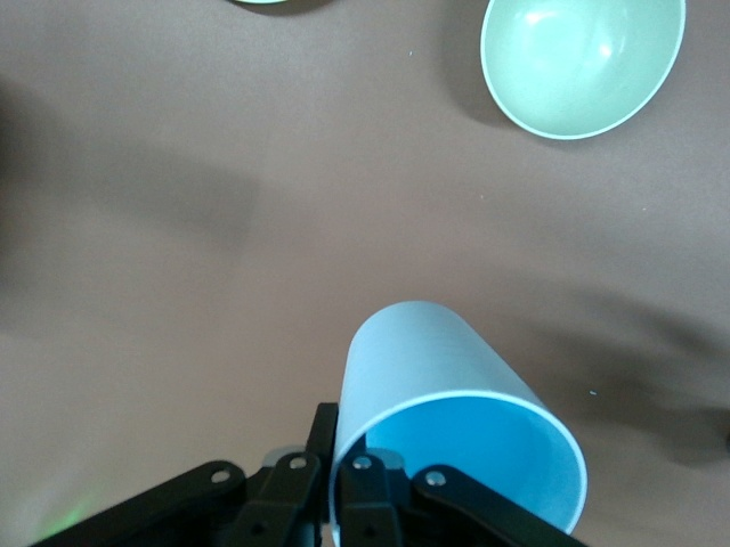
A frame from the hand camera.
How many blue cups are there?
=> Just one
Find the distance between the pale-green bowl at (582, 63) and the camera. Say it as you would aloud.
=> Fourteen inches
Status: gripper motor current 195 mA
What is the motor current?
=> The gripper motor current is 195 mA.
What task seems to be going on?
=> Picking up or moving a cup
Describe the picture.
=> A black gripper holds a light blue cup by its rim over a plain brownish-grey surface, with a pale green bowl at the top right and the edge of another pale green item at the top.
